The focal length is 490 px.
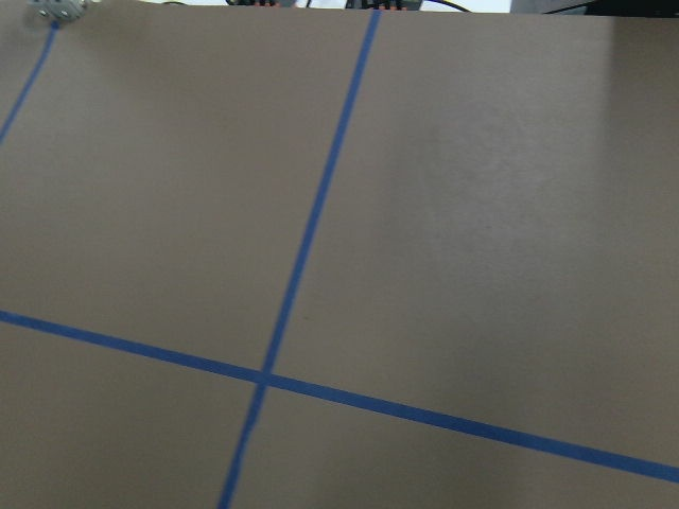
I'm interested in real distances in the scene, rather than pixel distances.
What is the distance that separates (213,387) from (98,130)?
31.9cm

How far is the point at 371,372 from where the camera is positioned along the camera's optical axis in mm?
396

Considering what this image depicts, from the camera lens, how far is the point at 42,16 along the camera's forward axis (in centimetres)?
62.1

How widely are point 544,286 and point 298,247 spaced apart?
0.212 metres

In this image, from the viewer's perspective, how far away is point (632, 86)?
0.441 metres

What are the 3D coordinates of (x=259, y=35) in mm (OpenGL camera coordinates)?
(-89, 242, -543)

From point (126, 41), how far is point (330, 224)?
0.355 m

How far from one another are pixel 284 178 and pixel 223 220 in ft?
0.234

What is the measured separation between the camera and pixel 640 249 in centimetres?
39.2

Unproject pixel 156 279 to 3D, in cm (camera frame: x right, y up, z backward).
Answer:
(-17.3, -2.5, -46.1)

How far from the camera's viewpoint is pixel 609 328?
376 millimetres

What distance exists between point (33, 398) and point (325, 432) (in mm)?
272

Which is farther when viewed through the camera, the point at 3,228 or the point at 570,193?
the point at 3,228

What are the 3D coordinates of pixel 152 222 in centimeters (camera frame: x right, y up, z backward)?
(-18.6, 3.0, -48.4)

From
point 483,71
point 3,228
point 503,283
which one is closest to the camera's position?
point 503,283

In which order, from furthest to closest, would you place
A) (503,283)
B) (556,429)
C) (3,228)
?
1. (3,228)
2. (503,283)
3. (556,429)

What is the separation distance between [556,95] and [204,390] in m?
0.412

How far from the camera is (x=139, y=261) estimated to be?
0.471 m

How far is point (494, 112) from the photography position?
1.501 ft

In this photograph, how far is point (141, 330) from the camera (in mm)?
446

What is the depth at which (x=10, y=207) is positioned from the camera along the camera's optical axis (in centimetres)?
52.3

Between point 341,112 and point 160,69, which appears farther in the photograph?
point 160,69

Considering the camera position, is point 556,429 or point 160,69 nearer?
point 556,429
